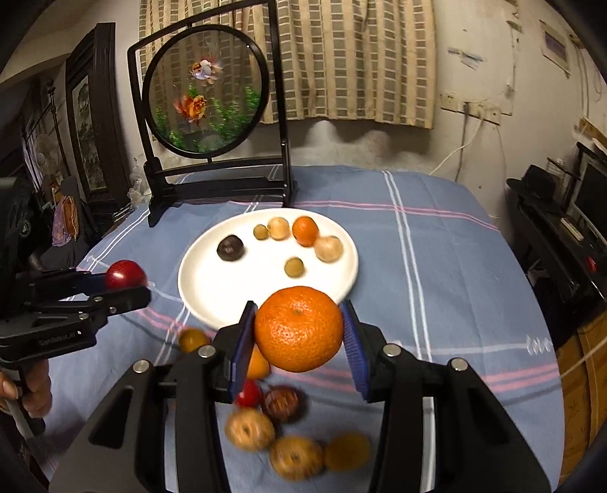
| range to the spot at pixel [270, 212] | 41.7 cm |
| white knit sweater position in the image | No white knit sweater visible |
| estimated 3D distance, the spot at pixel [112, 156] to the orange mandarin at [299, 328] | 170.4 cm |
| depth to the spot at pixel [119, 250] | 40.3 cm |
